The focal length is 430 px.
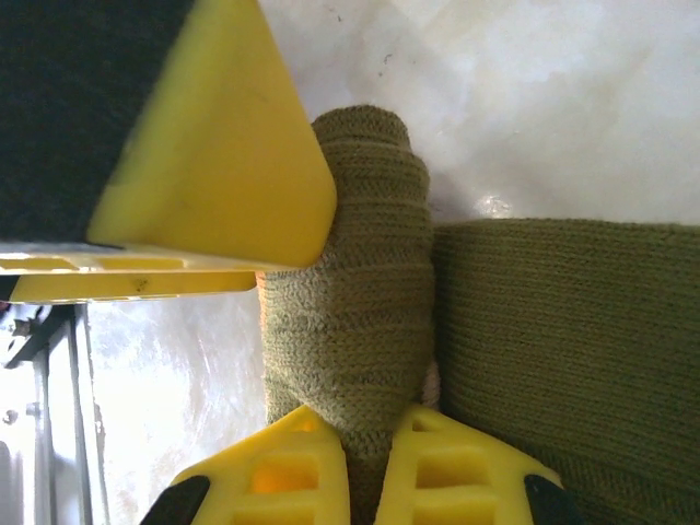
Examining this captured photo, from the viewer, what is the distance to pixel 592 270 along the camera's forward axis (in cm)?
8.1

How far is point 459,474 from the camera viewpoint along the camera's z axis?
6.8 cm

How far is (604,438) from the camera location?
76 millimetres

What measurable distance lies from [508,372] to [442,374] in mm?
14

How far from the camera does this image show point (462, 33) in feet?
0.427

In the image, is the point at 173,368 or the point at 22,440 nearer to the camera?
the point at 173,368

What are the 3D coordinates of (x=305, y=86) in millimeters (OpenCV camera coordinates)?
(-17, -70, 167)

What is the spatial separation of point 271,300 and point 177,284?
1.74 inches

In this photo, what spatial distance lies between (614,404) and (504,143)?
0.226ft

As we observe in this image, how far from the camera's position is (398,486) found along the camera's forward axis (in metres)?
0.061

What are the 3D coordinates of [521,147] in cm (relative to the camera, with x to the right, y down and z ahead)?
(4.4, -3.1, 11.1)

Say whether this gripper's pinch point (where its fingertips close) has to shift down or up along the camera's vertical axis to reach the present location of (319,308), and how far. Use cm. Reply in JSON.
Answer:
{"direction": "up", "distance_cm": 2.8}

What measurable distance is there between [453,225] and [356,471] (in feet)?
0.190

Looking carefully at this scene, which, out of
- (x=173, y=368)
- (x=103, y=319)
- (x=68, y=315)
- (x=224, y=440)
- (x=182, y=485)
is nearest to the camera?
(x=182, y=485)

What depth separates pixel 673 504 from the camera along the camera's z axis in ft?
0.230

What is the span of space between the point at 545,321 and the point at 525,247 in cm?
1.5

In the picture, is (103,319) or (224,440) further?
(103,319)

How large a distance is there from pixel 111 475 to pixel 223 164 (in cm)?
18.8

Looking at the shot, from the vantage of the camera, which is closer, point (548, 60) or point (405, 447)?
point (405, 447)

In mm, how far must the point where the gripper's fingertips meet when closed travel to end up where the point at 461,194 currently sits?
67

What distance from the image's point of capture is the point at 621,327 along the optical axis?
0.077 m

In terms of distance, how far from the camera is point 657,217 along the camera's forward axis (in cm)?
9.0

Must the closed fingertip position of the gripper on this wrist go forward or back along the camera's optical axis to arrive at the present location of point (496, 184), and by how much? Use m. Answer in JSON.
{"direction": "forward", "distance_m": 0.019}

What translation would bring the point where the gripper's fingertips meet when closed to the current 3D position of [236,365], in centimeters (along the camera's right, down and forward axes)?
(-4.1, -0.1, 5.8)

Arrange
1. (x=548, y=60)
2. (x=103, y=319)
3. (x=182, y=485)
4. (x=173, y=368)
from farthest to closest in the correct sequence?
(x=103, y=319)
(x=173, y=368)
(x=548, y=60)
(x=182, y=485)

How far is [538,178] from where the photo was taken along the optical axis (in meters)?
0.106

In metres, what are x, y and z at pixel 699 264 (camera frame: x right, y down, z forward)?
(0.060, -0.001, 0.073)
